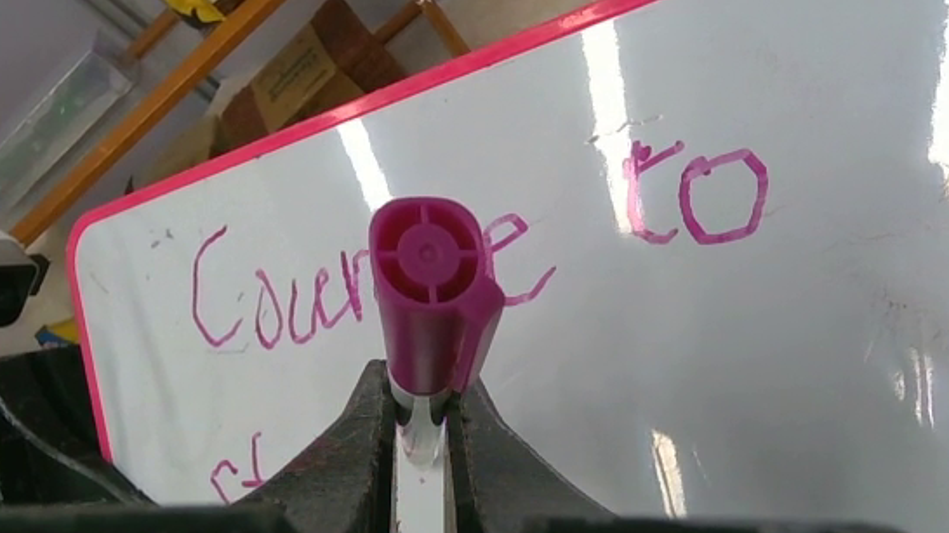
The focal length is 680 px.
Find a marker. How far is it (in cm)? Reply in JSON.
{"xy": [440, 304], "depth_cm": 7.4}
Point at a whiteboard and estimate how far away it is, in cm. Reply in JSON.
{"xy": [730, 181], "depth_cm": 16.7}
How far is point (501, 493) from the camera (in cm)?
8.2
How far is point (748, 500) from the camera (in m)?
0.168
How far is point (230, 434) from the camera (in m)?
0.271
